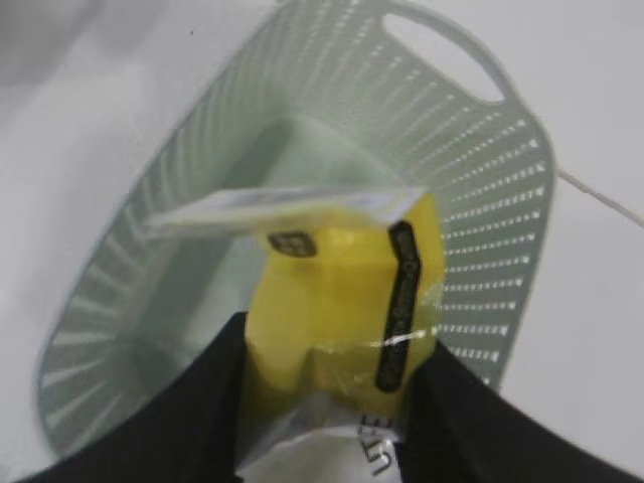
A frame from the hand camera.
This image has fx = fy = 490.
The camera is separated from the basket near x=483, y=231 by 0.254 m.
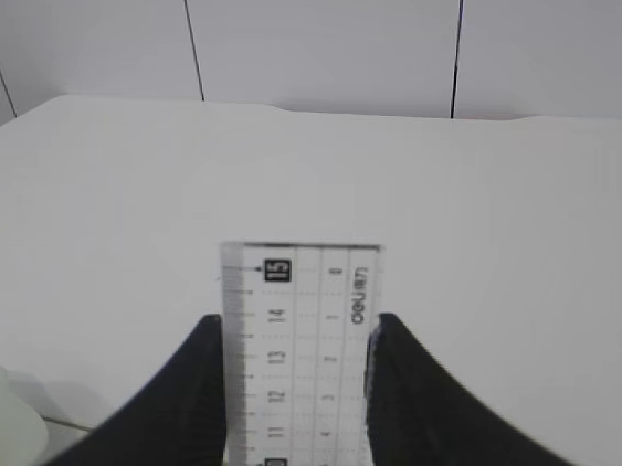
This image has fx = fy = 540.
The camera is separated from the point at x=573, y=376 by 0.387 m.
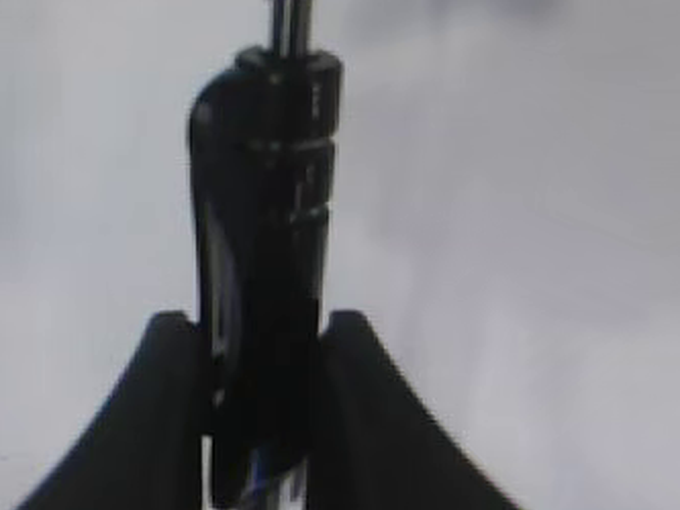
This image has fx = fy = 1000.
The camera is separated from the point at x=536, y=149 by 0.170 m.
